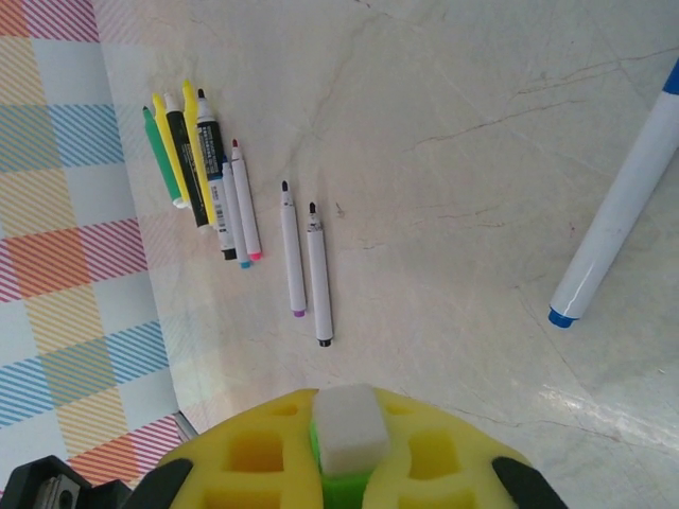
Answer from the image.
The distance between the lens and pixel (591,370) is 0.14 m.
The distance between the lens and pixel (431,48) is 0.16 m.
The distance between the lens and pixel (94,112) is 0.61 m.
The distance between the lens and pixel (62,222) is 0.60 m.
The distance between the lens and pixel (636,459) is 0.13 m.
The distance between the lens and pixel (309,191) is 0.25 m.
